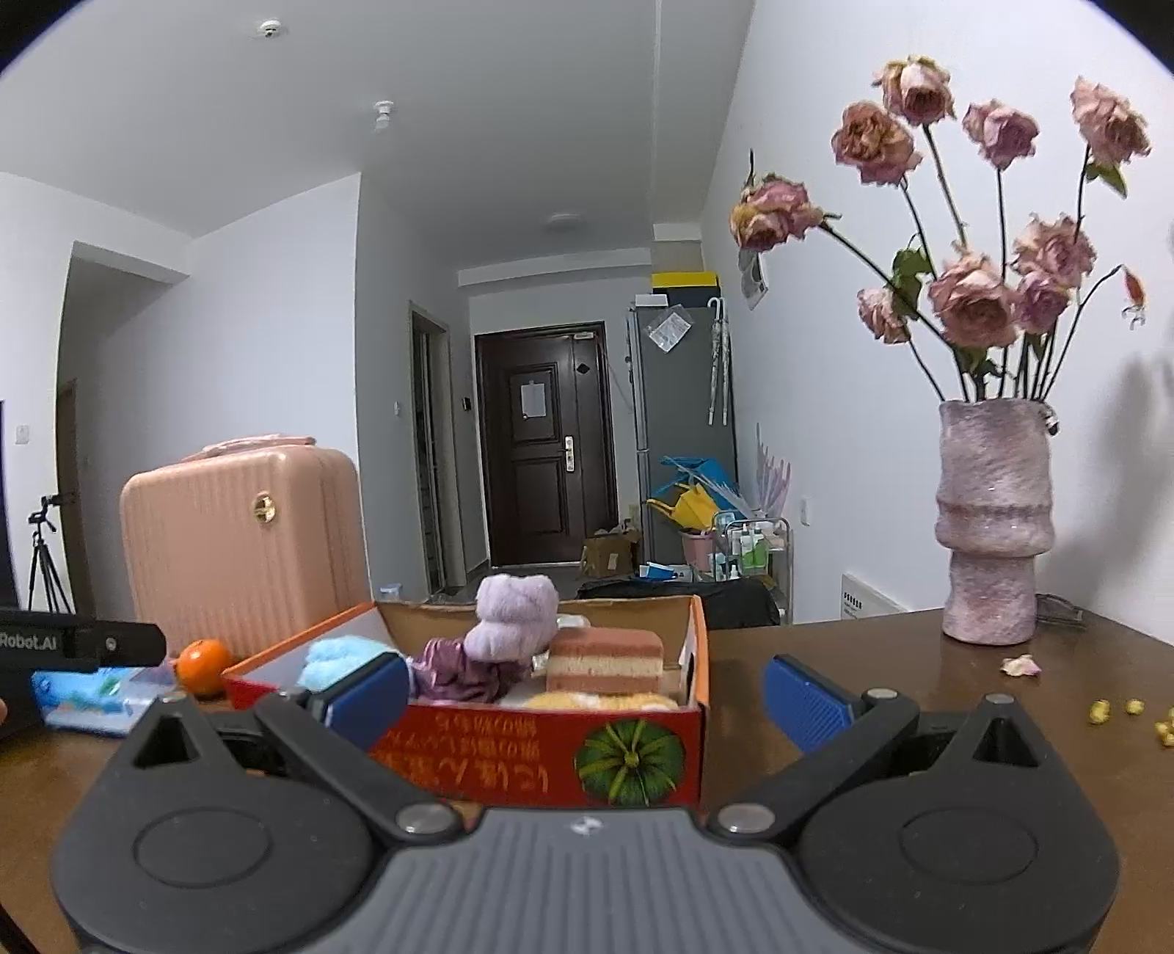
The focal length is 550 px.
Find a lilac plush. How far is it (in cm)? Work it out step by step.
Location: (515, 607)
Edge pixels: (510, 661), (513, 576)
Size in the image = sqrt((513 - 510)**2 + (661 - 576)**2) = 85 px
Actual size ~ 5.0 cm
Distance = focal length * actual size / size in the image = 550 * 5.0 / 85 = 32.4 cm
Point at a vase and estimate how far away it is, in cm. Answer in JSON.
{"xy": [992, 528], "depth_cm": 40.4}
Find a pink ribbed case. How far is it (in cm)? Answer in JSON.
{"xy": [242, 541], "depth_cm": 47.5}
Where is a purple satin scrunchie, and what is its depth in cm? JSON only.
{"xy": [446, 674], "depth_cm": 35.2}
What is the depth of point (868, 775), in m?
0.067
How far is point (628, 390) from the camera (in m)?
4.658
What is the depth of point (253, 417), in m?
2.638
